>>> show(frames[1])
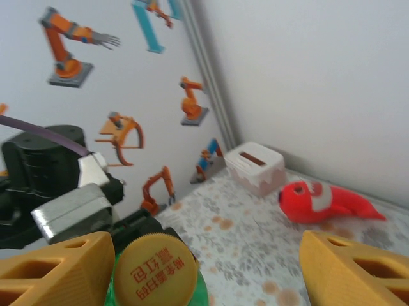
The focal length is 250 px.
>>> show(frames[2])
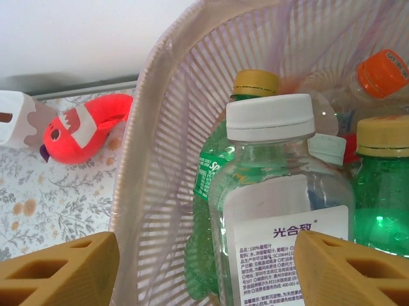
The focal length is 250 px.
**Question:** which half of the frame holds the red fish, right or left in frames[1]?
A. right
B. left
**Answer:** A.

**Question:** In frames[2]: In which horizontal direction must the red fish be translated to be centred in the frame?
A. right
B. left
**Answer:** A.

